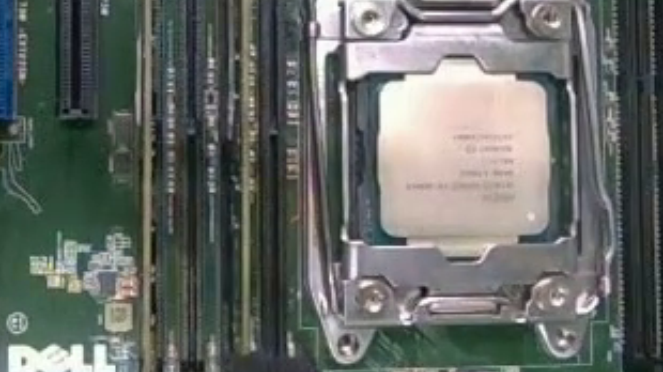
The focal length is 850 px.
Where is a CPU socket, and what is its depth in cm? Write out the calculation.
Location: (458, 208)
Edges: (302, 156), (601, 150)
Span in the image = √((601 − 302)² + (156 − 150)²) = 299 px
Physical span ≈ 7.6 cm
Distance from the camera = focal length × physical span ÷ span in the image = 850 × 7.6 ÷ 299 = 21.6 cm
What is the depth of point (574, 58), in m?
0.218
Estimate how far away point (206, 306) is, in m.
0.210
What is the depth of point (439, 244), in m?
0.210
